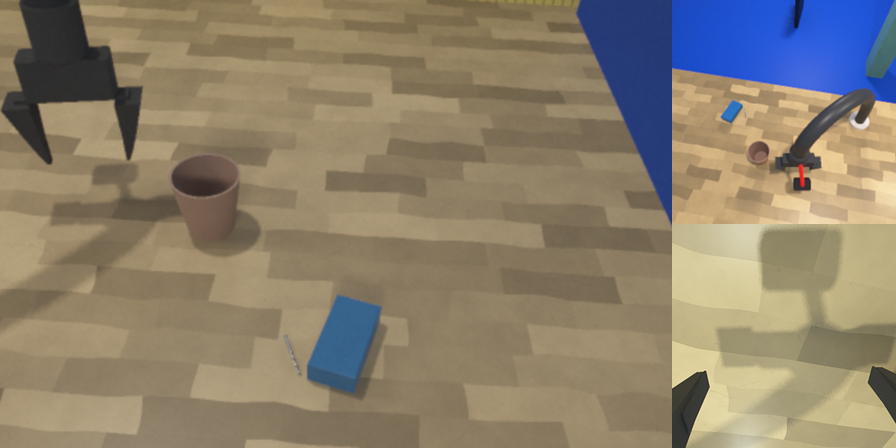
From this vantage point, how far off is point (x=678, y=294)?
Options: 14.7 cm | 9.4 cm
14.7 cm
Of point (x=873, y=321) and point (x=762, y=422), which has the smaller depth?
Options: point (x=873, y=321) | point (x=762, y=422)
point (x=873, y=321)
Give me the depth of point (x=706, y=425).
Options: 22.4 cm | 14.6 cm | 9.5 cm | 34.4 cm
22.4 cm
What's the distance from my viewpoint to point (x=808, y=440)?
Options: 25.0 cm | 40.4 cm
25.0 cm
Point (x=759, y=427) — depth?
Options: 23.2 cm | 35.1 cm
23.2 cm
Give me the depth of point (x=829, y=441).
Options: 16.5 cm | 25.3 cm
25.3 cm
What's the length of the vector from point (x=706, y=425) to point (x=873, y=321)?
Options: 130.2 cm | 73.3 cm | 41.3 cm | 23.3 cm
23.3 cm
